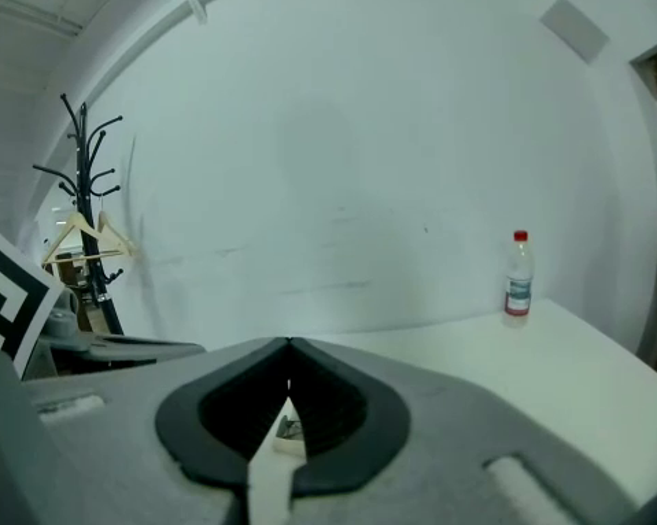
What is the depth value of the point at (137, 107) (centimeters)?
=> 54.5 centimetres
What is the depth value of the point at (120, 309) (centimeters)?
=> 84.7 centimetres
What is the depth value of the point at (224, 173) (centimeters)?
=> 56.7 centimetres
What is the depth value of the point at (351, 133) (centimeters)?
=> 49.2 centimetres
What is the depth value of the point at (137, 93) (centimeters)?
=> 52.7 centimetres
